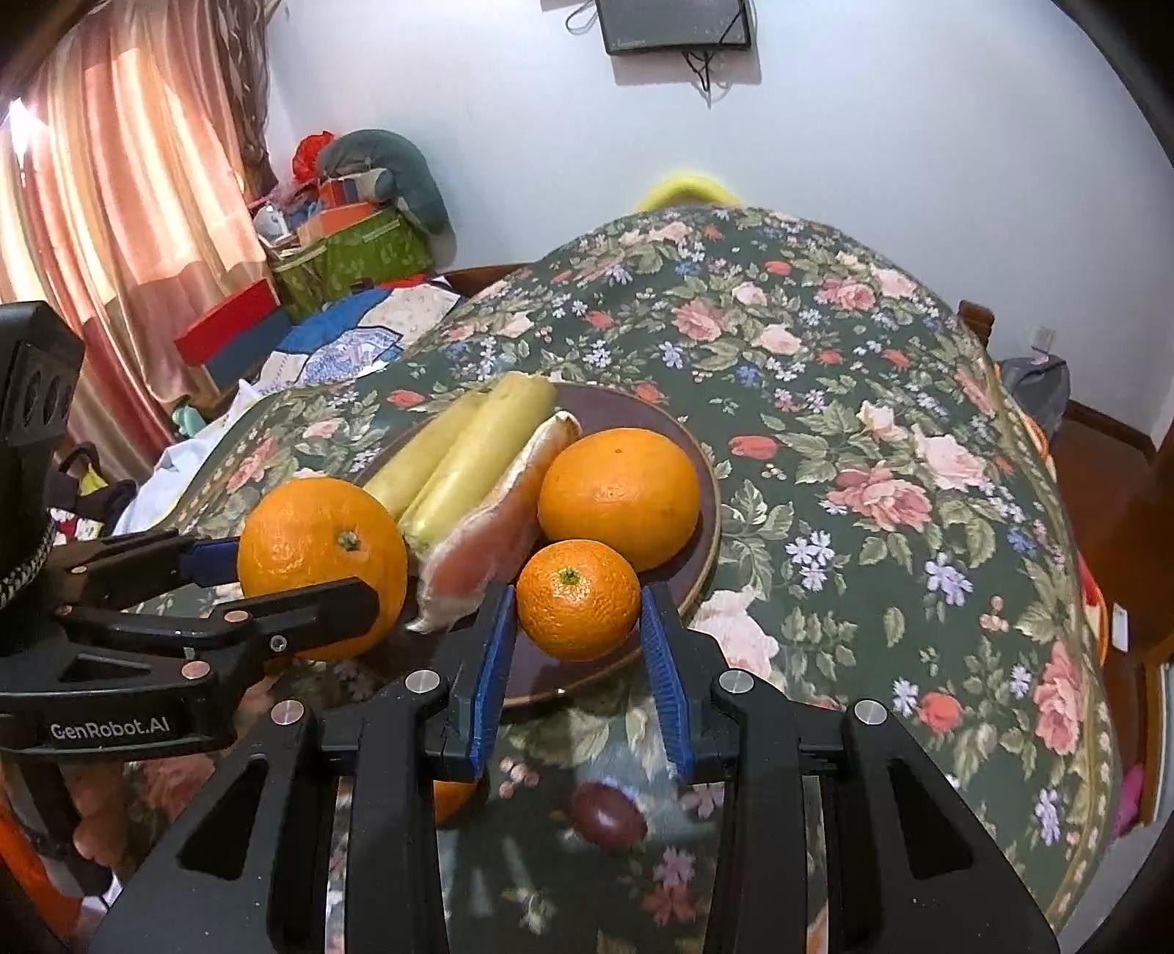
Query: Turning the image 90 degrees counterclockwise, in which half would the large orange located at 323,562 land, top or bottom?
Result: bottom
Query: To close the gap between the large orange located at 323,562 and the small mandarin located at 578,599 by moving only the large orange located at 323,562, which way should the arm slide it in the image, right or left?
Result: right
